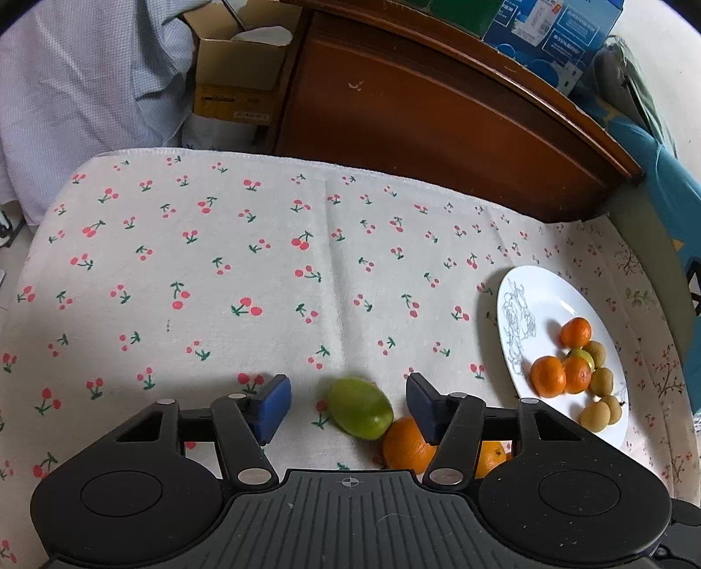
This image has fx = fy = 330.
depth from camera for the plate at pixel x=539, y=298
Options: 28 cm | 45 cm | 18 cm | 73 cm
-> 28 cm
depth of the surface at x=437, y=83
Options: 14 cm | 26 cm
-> 26 cm
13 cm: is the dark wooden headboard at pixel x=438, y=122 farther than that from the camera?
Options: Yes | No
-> Yes
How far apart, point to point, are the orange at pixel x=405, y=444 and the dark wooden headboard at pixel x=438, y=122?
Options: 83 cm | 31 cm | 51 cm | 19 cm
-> 31 cm
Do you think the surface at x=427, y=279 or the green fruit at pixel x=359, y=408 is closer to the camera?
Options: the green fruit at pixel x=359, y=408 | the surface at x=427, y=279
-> the green fruit at pixel x=359, y=408
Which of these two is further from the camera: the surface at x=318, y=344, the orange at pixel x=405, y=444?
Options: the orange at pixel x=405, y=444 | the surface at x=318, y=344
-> the surface at x=318, y=344
